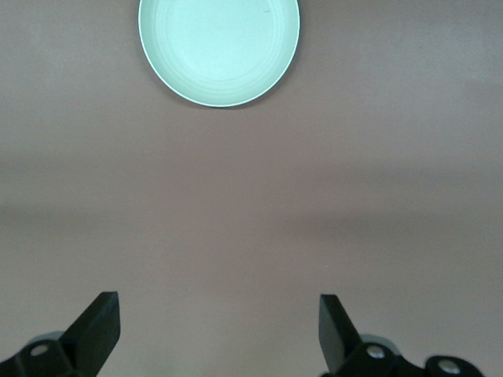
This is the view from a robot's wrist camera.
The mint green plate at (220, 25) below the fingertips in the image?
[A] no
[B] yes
A
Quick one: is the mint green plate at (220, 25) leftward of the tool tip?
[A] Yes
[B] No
A
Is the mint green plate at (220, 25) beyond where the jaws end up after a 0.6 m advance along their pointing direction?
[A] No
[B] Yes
A
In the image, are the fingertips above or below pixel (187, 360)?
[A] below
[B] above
B
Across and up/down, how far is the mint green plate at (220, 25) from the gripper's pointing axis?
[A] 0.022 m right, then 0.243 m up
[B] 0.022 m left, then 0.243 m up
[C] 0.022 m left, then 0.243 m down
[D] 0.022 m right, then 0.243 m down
B
